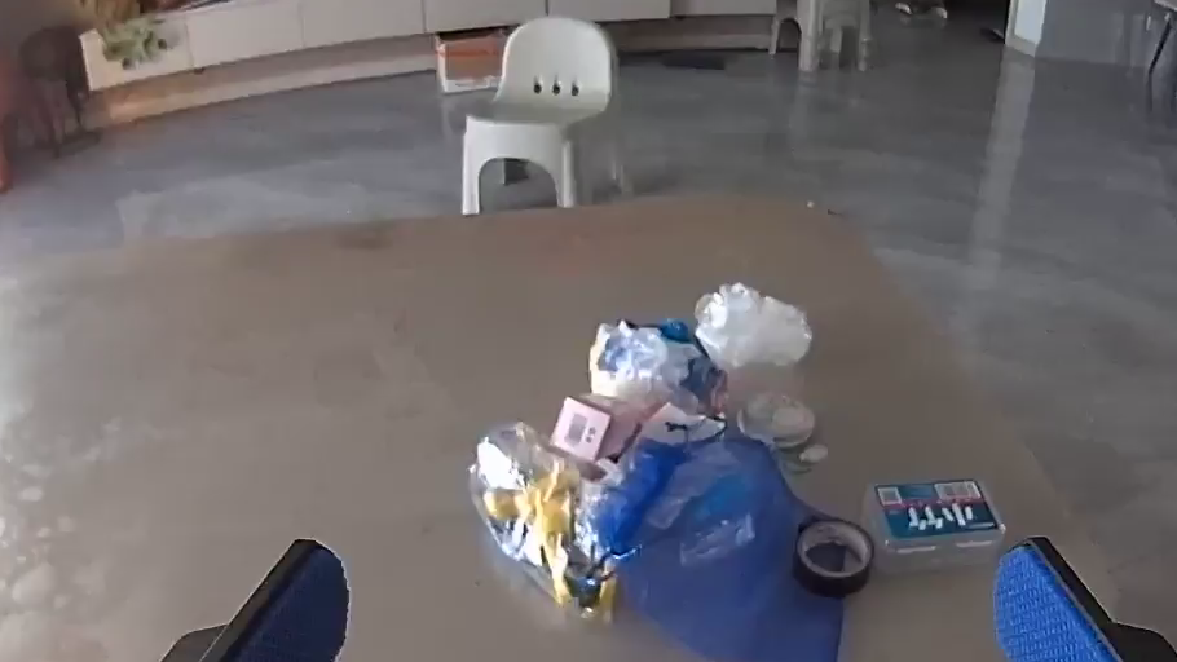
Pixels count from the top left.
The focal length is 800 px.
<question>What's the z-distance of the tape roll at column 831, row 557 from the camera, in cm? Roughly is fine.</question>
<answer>Around 46 cm.</answer>
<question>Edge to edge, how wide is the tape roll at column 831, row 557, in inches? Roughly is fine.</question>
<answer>About 2 in, judging by the image.</answer>
